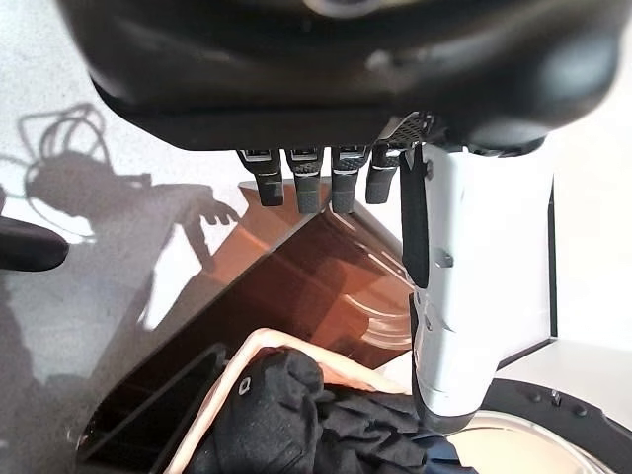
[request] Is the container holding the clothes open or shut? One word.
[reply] Open
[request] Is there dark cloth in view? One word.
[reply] Yes
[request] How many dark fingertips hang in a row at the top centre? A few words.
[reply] Four fingertips
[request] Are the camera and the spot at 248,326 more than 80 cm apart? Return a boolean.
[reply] false
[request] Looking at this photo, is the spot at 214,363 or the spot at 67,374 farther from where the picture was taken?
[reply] spot at 67,374
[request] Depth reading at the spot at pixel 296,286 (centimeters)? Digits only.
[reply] 35.3
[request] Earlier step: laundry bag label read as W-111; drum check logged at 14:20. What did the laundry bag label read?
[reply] The laundry bag label read W-111.
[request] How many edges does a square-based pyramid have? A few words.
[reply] Eight edges
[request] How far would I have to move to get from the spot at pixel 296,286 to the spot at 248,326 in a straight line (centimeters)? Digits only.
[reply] 7.1
